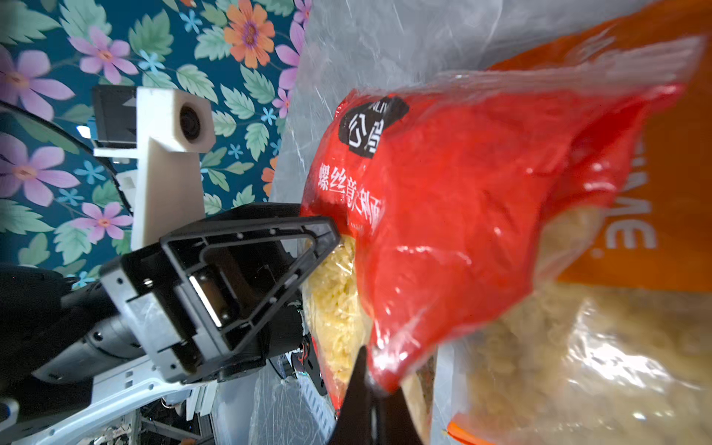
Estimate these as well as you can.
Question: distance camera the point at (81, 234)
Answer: 432 millimetres.

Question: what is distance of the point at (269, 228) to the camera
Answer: 133 millimetres.

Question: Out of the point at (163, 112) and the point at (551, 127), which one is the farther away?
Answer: The point at (163, 112).

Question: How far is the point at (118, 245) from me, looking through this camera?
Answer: 470 millimetres.

